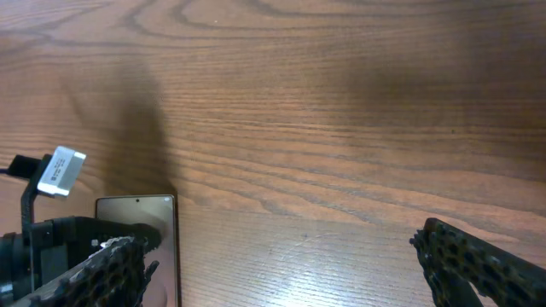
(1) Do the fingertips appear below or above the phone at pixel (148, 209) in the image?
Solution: Below
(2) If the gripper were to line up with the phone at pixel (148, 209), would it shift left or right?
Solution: Left
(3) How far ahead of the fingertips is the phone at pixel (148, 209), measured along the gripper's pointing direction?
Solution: 0.187 m
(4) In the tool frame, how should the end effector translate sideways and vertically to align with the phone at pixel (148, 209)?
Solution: Left by 0.140 m / down by 0.119 m
